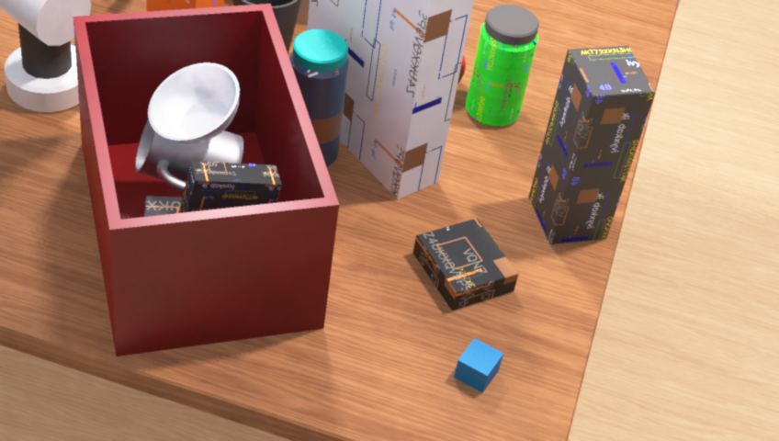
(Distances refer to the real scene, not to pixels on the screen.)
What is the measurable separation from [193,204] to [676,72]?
1.724m

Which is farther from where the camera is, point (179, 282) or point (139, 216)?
point (139, 216)

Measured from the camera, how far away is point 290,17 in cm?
149.7

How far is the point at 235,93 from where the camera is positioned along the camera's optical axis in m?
1.267

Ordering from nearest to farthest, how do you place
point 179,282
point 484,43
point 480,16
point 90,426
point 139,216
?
1. point 179,282
2. point 139,216
3. point 484,43
4. point 480,16
5. point 90,426

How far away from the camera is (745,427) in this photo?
2050mm

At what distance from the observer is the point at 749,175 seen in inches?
97.86

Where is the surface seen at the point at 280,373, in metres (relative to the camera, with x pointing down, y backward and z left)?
(0.144, -1.224, 0.102)

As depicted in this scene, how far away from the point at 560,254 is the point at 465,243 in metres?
0.113

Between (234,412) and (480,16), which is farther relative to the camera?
(480,16)

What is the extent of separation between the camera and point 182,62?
135.8 centimetres

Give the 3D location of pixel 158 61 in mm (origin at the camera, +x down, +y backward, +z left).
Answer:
(-165, -1349, 240)

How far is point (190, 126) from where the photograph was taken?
128.3cm

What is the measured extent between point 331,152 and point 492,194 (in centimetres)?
18.4

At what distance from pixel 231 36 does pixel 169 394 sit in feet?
1.251

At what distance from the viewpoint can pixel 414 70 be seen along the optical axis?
1.289 metres

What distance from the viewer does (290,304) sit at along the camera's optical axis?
4.033 feet
